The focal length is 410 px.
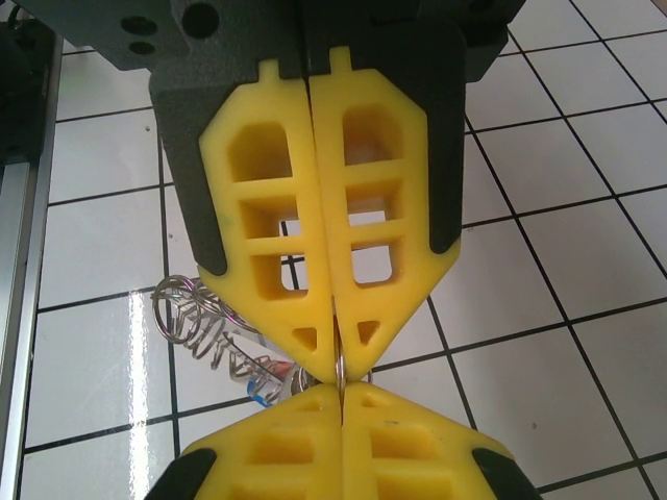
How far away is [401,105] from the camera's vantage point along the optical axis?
68 millimetres

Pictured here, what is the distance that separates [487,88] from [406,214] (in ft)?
1.384

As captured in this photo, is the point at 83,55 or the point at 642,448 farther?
the point at 83,55

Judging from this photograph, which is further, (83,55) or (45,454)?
(83,55)

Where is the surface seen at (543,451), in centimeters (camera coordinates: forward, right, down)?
(27.7, 14.3, 13.4)

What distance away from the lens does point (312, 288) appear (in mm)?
80

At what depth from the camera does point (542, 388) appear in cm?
29.6

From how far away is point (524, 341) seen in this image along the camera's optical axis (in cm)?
31.1

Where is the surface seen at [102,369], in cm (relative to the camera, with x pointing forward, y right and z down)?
(29.5, -16.7, 8.3)

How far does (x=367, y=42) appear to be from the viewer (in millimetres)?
65

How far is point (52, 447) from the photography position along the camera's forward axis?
27.2 cm

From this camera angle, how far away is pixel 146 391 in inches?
11.39

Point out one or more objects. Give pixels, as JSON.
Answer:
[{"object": "ring", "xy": [341, 365]}]

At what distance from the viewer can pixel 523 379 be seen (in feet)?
0.978

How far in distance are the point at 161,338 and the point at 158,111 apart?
27.2 cm

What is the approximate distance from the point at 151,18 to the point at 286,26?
0.103 ft

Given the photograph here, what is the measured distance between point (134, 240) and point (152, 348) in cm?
9.6

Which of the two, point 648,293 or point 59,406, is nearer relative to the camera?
point 59,406
